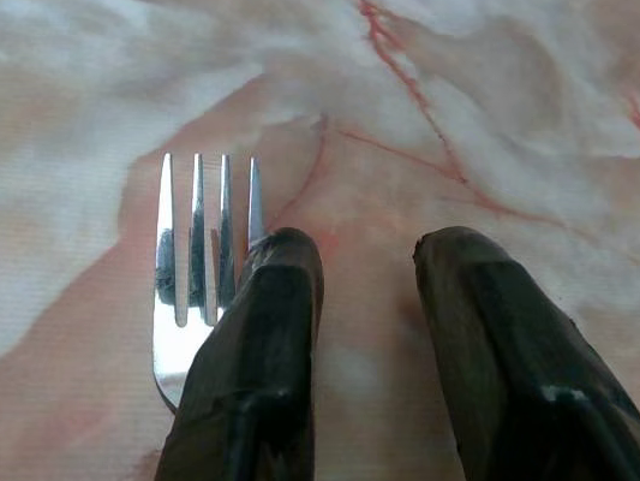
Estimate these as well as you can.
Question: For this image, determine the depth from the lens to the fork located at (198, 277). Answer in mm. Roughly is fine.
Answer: Maybe 105mm.

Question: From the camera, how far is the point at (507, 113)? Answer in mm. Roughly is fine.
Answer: I'd estimate 168mm.

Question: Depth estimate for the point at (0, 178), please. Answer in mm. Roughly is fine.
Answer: About 105mm from the camera.

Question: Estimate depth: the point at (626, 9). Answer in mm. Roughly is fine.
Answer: The depth is 238mm.

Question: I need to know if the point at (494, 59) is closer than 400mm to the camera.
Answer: yes

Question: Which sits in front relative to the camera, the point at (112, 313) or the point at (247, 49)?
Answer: It's the point at (112, 313).

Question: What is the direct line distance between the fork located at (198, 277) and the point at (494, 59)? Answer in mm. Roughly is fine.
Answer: Just about 143mm.

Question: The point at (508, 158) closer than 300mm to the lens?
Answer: yes

